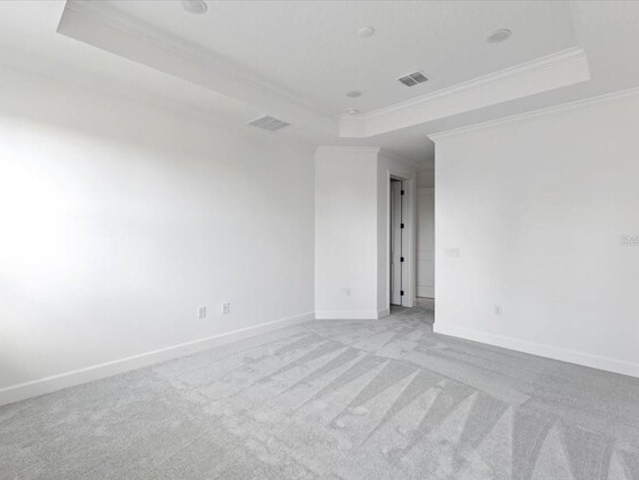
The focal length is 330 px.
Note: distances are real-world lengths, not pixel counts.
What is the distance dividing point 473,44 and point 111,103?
11.0 ft

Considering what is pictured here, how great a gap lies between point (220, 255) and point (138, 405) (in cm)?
183

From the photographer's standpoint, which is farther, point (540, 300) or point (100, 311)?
point (540, 300)

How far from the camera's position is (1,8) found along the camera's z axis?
6.89 feet

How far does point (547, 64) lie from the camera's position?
3138mm

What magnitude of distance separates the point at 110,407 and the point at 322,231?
352 cm

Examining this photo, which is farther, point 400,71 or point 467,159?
point 467,159

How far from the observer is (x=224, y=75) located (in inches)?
130

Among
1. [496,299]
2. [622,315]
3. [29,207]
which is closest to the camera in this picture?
[29,207]

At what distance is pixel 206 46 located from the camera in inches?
116

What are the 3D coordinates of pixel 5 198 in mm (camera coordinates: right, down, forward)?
(-2479, -328, 2613)

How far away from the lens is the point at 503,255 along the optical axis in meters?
4.05

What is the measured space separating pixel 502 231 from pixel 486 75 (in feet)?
5.81

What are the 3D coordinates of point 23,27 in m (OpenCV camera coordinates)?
(-2.04, -1.46, 2.28)

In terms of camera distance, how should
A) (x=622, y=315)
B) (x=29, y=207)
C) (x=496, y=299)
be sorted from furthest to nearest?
(x=496, y=299) → (x=622, y=315) → (x=29, y=207)

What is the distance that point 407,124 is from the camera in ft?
13.7

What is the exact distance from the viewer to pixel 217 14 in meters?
2.52

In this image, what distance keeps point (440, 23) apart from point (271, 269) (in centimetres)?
335

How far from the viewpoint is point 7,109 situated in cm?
263

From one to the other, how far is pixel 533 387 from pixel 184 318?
350 centimetres

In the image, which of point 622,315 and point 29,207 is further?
point 622,315

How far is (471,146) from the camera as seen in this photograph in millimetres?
4331

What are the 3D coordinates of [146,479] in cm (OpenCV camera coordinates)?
(-94, 130, 181)
